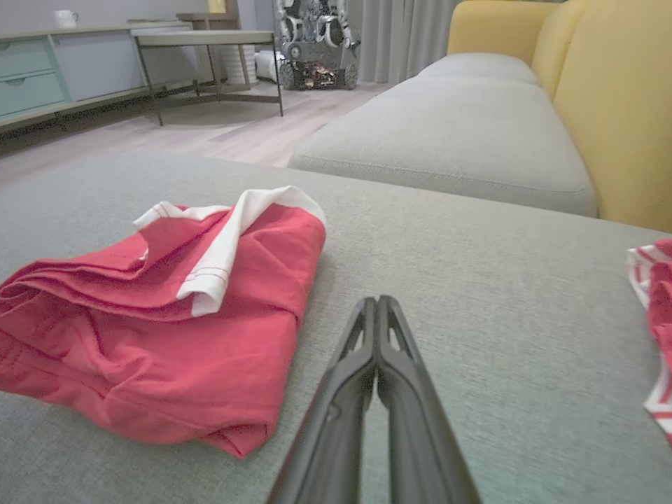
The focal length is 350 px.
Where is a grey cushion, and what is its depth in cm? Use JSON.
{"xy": [501, 271], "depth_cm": 25.8}
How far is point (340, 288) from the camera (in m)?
0.241
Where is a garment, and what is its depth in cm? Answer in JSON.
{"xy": [137, 333], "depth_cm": 17.3}
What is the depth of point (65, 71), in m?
1.704
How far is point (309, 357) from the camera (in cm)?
19.6
